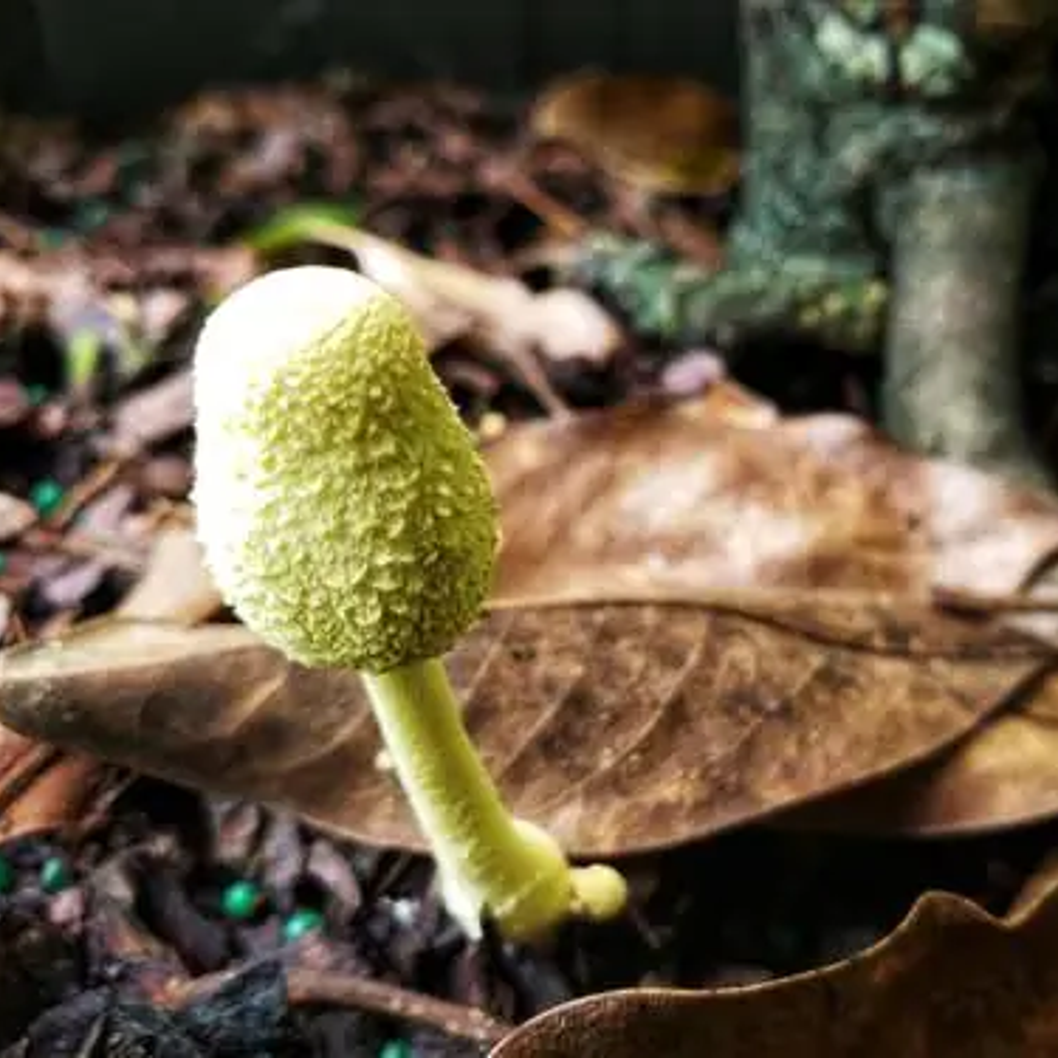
Operator: Please work out how wide the mushroom is. Measure in mm. Use a full sentence.
Robot: The width across the mushroom works out to 18mm.
Operator: How much distance separates the camera from the mushroom, in mm? Use a full sentence.
Robot: Along the camera's viewing axis, the mushroom is 171mm out.
Operator: Is the mushroom stem bigger than the mushroom, or the other way around? Use a full sentence.
Robot: Size-wise, of the mushroom stem and the mushroom, the bigger one is the mushroom.
Operator: The twig near (393, 1002) — how wide is it in reality, in mm? Use a full sentence.
Robot: From the image, the width of the twig near (393, 1002) is estimated at 2mm.
Operator: Tell me the distance from the viewpoint to the mushroom stem. Measure in mm. Use a full sentence.
Robot: Along the camera's viewing axis, the mushroom stem is 190mm out.
